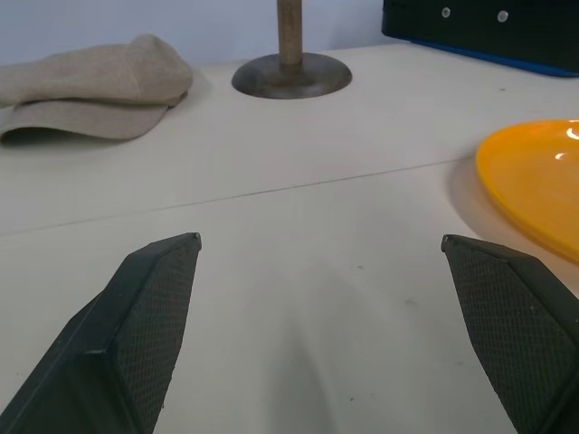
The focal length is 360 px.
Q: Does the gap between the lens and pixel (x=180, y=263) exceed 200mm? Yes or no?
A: No
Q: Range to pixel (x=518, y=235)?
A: Approx. 21.6cm
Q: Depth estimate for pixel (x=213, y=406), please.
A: Approx. 14.4cm
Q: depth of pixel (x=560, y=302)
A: Approx. 6.5cm
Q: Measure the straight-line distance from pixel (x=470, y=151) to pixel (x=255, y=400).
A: Approx. 26.4cm
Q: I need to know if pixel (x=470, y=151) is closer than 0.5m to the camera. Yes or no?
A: Yes
